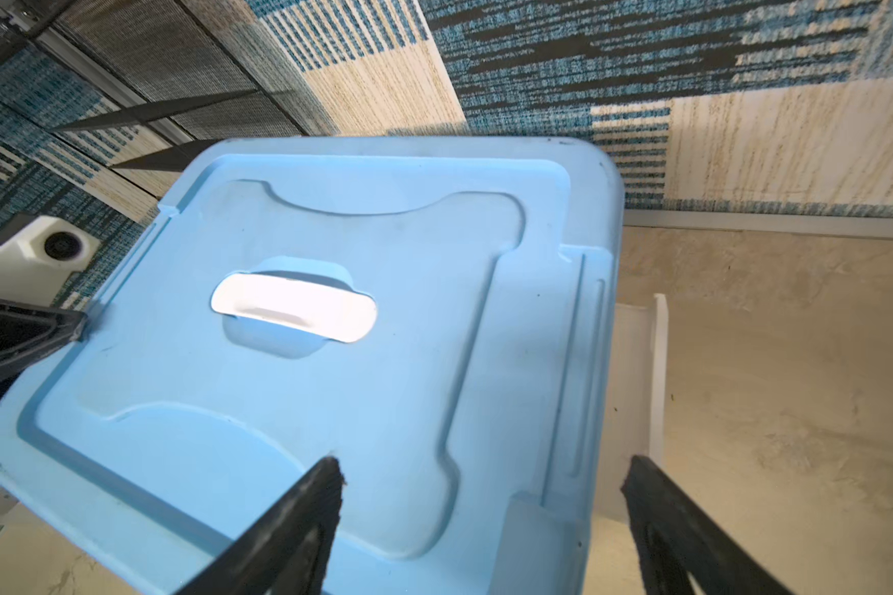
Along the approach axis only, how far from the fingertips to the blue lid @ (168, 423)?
around 7.8 centimetres
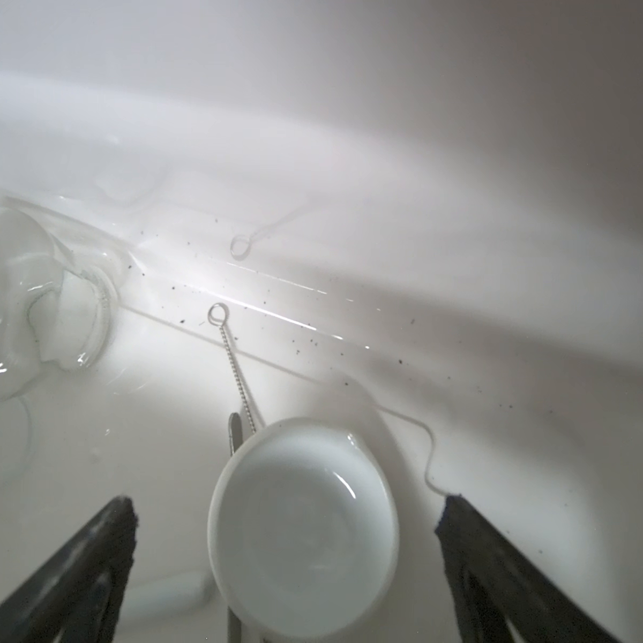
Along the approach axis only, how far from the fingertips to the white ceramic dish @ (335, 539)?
around 2.7 centimetres
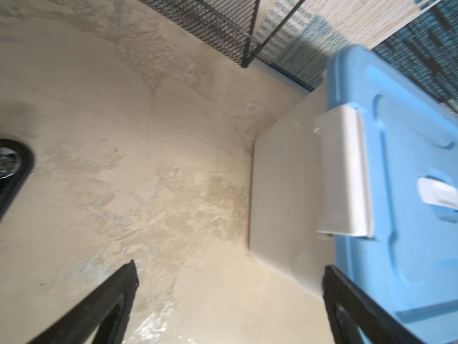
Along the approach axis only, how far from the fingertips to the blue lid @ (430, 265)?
around 4.9 centimetres
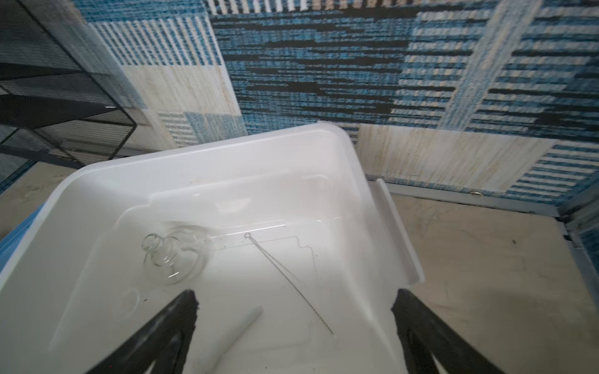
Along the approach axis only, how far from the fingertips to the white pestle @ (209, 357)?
around 8.6 centimetres
